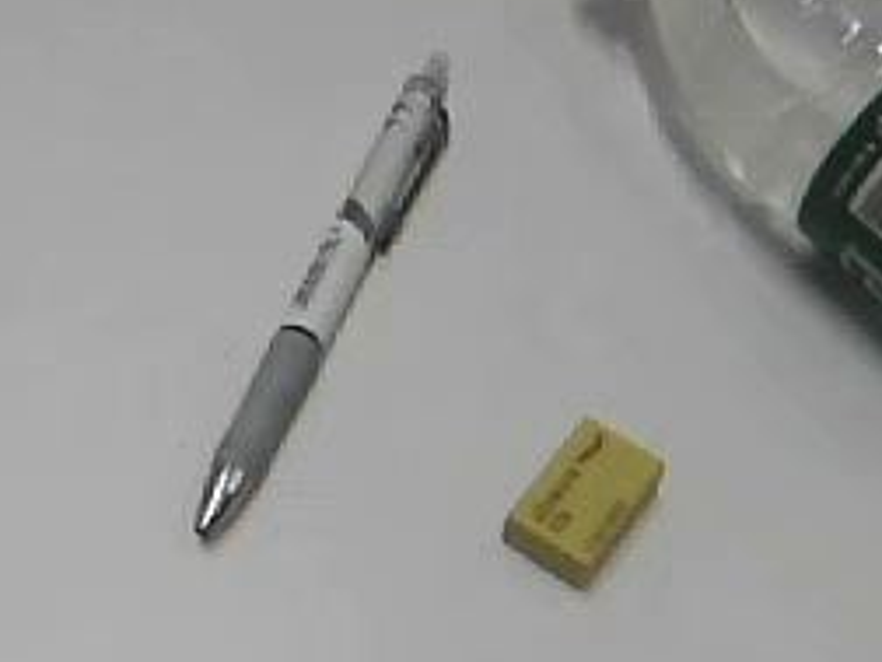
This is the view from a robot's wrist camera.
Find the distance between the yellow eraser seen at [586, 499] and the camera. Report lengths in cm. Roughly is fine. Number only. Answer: 37
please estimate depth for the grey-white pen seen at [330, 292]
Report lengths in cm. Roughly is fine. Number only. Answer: 40
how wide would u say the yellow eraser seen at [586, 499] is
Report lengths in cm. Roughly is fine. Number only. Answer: 2
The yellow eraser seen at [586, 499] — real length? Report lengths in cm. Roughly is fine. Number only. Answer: 4
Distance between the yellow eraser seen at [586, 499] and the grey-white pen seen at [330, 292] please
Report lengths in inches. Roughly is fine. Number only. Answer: 3
